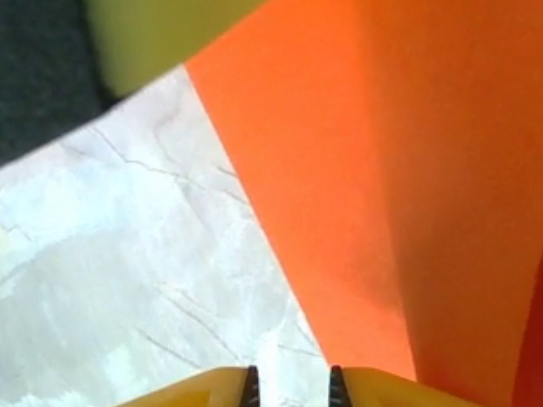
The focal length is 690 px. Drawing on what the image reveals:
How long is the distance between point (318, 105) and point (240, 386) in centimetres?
4.0

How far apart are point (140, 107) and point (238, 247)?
3.7 centimetres

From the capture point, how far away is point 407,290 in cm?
9.8

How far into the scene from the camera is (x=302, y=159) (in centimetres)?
10.6

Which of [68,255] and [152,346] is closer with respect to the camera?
[152,346]

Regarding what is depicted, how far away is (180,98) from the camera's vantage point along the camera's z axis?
13.0 cm

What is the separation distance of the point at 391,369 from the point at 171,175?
0.200ft

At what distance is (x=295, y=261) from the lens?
116mm

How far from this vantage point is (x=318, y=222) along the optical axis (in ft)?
0.354

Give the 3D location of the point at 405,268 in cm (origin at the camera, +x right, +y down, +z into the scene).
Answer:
(1.9, 0.9, 9.7)

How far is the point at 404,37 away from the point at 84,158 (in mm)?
111

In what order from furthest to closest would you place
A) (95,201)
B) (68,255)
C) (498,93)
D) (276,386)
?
(68,255) → (95,201) → (276,386) → (498,93)

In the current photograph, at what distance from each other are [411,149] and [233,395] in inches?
1.47

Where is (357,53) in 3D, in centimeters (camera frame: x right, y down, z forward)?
(1.1, -2.0, 8.9)

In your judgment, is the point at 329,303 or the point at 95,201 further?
the point at 95,201

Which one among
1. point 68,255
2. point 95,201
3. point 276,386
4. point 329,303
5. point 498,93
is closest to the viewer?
point 498,93

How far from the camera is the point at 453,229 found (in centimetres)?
8.8

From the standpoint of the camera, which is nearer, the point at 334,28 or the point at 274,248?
the point at 334,28

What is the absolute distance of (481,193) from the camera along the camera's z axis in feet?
0.270

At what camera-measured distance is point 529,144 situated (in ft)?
0.246

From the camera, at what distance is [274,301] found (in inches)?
5.05

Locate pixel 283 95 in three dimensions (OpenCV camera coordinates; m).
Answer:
(0.002, -0.017, 0.103)

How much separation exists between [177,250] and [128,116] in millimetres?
31
